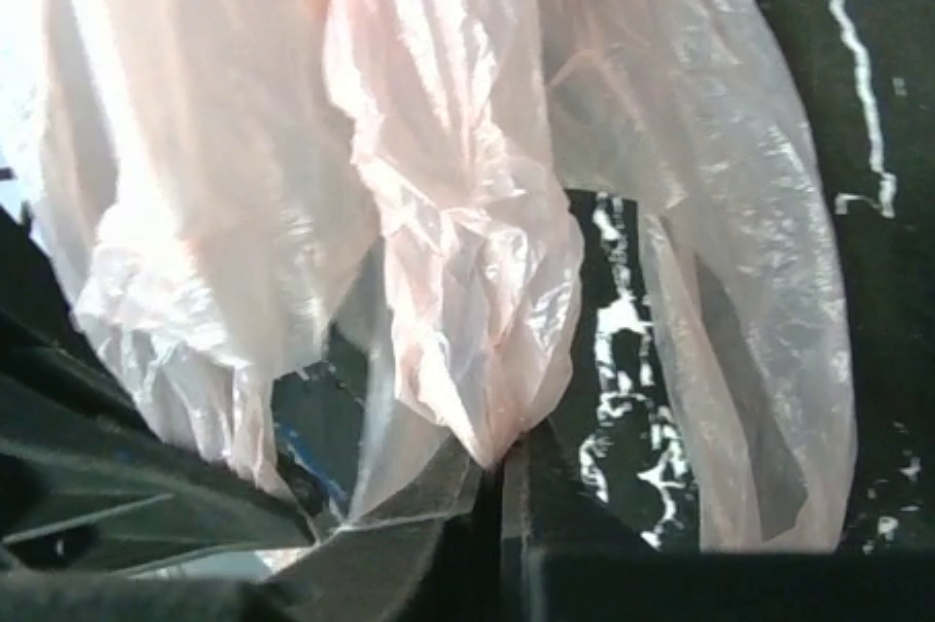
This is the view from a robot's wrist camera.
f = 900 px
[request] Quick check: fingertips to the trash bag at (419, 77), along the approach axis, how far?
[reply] 0.034 m
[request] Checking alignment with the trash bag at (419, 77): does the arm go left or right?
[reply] left
